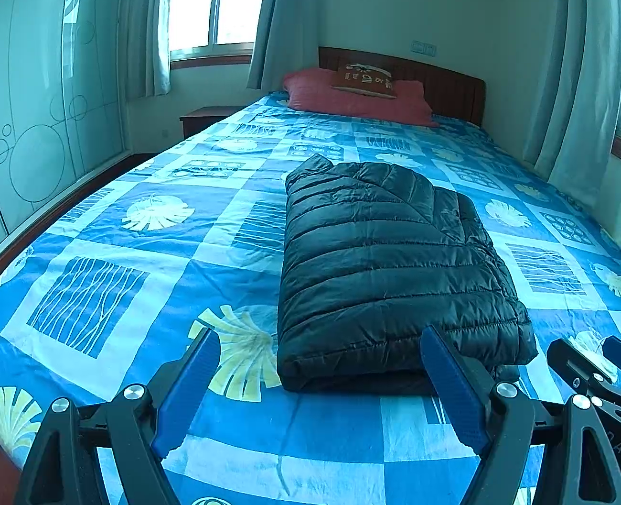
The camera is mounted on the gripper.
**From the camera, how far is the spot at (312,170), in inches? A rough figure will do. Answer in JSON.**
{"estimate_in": 19}

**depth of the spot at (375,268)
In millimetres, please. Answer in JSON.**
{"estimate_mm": 260}

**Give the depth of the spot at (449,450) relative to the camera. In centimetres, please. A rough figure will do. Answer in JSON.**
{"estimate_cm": 19}

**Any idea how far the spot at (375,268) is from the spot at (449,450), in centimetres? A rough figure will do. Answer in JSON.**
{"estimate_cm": 18}

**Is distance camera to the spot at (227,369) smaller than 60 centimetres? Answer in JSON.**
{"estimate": true}

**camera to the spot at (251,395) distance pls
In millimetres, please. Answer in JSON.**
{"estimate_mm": 238}

